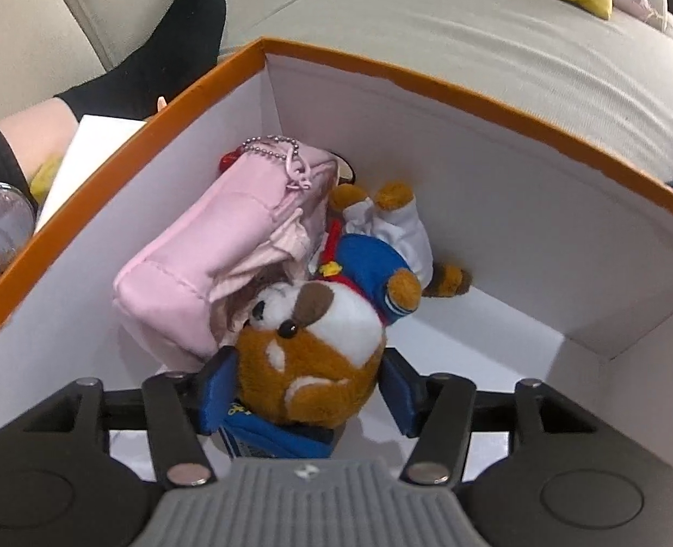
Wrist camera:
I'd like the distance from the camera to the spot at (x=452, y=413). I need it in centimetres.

Close to 7.9 centimetres.

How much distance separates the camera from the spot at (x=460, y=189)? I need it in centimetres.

Roughly 16.9 centimetres from the viewpoint.

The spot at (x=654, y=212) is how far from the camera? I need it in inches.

I'd estimate 4.5 inches.

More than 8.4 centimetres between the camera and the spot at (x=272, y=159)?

Yes.

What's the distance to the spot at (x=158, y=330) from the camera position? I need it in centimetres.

Estimated at 12.7 centimetres.

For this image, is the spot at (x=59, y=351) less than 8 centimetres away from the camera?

No.

